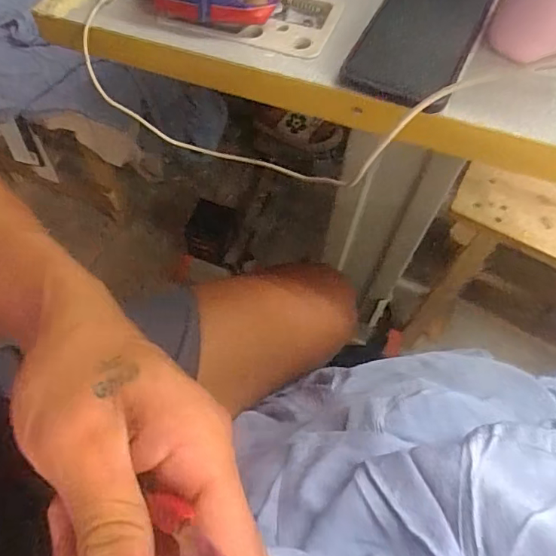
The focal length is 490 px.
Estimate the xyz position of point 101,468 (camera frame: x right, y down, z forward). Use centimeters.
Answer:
(-6.1, 6.2, 17.7)

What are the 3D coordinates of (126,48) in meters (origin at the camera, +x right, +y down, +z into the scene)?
(-0.133, -0.201, 0.387)

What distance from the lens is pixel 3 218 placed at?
26.8cm

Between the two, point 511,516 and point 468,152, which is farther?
point 468,152

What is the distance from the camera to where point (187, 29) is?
378mm

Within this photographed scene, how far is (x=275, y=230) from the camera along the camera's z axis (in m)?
1.125

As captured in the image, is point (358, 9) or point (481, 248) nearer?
point (358, 9)

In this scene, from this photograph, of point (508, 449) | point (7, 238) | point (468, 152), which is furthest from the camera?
point (468, 152)

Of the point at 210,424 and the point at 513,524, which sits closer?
the point at 210,424

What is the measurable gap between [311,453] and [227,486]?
0.168 metres

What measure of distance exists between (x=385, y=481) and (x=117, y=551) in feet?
0.554

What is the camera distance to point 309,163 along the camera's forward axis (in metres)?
1.164

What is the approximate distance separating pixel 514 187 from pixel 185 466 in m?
0.611

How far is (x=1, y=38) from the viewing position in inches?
26.66

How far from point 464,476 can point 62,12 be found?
454 millimetres

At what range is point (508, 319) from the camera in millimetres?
992

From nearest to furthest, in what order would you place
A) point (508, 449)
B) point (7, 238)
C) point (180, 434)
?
1. point (180, 434)
2. point (7, 238)
3. point (508, 449)

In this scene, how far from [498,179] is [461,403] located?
42.1 centimetres

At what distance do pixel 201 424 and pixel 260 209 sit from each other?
3.183ft

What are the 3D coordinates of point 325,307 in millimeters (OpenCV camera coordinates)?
(45, 24, 527)

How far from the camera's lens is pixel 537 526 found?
0.262 m

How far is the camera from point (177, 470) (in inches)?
7.18

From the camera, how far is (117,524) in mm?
174
